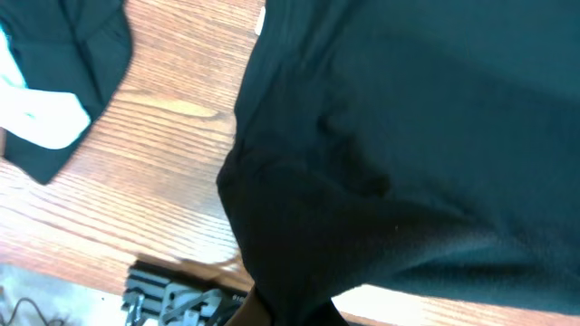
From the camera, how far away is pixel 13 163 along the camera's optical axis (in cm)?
35.1

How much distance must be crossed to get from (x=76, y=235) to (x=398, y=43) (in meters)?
0.44

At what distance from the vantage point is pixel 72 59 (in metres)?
0.31

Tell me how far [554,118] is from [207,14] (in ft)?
1.21

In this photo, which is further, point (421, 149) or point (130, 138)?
point (130, 138)

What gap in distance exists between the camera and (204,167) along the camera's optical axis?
1.123ft

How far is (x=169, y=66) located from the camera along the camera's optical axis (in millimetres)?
323

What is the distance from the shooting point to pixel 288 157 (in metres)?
0.30

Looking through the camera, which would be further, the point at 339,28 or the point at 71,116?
the point at 71,116

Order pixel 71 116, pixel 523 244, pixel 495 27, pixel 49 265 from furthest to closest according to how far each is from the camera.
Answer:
pixel 49 265
pixel 71 116
pixel 523 244
pixel 495 27

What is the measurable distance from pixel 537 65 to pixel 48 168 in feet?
1.78

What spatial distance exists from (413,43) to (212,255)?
325 millimetres

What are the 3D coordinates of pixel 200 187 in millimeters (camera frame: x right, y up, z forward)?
(-107, -28, 347)

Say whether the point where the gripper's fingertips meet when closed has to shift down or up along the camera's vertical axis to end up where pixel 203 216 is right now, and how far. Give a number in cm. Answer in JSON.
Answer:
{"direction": "down", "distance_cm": 3.0}

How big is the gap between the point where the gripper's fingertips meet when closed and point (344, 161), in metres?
0.21

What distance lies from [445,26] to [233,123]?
23.4 cm

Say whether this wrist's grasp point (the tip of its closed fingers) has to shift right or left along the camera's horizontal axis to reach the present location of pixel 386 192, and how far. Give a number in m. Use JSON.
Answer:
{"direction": "right", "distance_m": 0.097}

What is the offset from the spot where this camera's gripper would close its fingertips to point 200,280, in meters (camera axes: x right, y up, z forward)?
(-0.113, -0.112, 0.271)

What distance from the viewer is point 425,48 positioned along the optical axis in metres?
0.28

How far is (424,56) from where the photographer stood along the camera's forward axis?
28.4cm

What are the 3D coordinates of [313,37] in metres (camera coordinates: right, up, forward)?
(0.021, 0.125, 0.291)

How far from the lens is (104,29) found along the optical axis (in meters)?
0.31

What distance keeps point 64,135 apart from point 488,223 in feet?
1.54

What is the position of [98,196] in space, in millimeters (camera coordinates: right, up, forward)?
(-236, -39, 357)

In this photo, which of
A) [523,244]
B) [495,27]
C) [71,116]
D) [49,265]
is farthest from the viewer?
[49,265]

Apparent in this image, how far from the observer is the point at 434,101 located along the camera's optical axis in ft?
0.95

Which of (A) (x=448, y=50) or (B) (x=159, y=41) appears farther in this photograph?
(B) (x=159, y=41)
